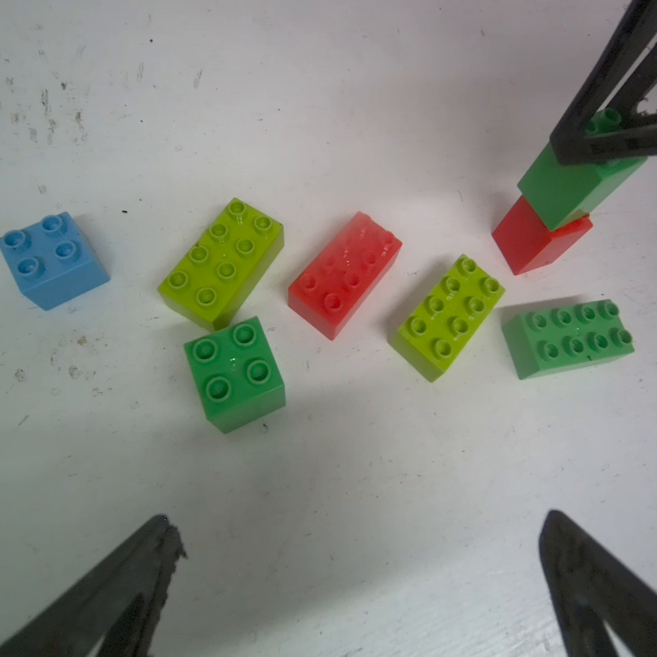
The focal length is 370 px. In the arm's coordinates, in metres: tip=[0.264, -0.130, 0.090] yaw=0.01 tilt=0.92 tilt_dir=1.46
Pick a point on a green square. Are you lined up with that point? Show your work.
Green square: at (235, 373)
Where the gripper would land if it went straight down: (333, 522)
Offset right in the image ≈ -0.043 m
Offset up in the image ≈ 0.051 m
Image right, in the arm's axes = (cos(yaw), sin(yaw)) = (cos(0.01), sin(0.01)) = (1.000, 0.010)
Image up, in the arm's axes = (-sin(yaw), cos(yaw)) = (-0.010, 1.000)
Move = offset right × image right + offset up × image up = -0.043 × (1.000, 0.010) + 0.051 × (-0.010, 1.000) = (-0.044, 0.051) m
Target = tip + move = (0.264, -0.130) + (-0.044, 0.051) = (0.220, -0.079) m
Length of the move = √((-0.044)² + 0.051²) = 0.067 m
Lined up (within 0.02 m)? 0.067 ≥ 0.02, so no
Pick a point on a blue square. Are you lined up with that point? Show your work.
Blue square: at (53, 263)
Where the gripper would land if it went straight down: (333, 522)
Offset right in the image ≈ -0.136 m
Offset up in the image ≈ 0.103 m
Image right, in the arm's axes = (cos(yaw), sin(yaw)) = (cos(0.01), sin(0.01)) = (1.000, 0.010)
Image up, in the arm's axes = (-sin(yaw), cos(yaw)) = (-0.010, 1.000)
Move = offset right × image right + offset up × image up = -0.136 × (1.000, 0.010) + 0.103 × (-0.010, 1.000) = (-0.137, 0.102) m
Target = tip + move = (0.264, -0.130) + (-0.137, 0.102) = (0.127, -0.028) m
Length of the move = √((-0.137)² + 0.102²) = 0.171 m
Lined up (within 0.02 m)? 0.171 ≥ 0.02, so no
